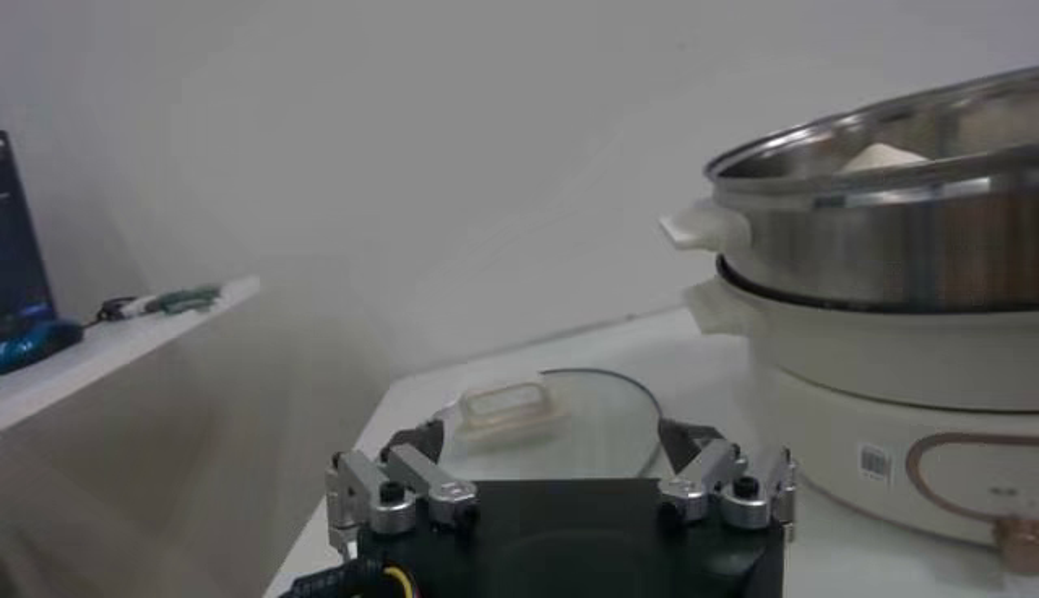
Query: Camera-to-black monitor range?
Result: The depth is 65.0cm.
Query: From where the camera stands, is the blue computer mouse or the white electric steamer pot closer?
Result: The white electric steamer pot is nearer.
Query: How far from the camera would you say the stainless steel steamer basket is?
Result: Around 23.1cm.
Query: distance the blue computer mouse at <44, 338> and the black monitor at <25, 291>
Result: 22.3cm or so.
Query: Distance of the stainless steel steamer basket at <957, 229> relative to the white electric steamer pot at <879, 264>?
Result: That's roughly 3.4cm.
